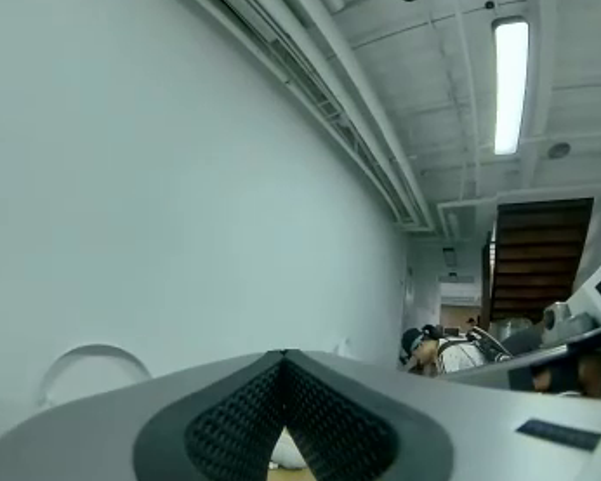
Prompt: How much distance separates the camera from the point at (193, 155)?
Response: 103.9 cm.

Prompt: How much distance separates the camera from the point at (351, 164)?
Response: 242.5 cm.

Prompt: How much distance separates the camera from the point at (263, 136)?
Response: 141.3 cm.

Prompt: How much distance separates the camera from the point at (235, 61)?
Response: 124.4 cm.

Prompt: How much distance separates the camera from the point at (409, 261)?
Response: 403.0 cm.

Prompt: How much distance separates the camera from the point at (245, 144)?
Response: 130.0 cm.

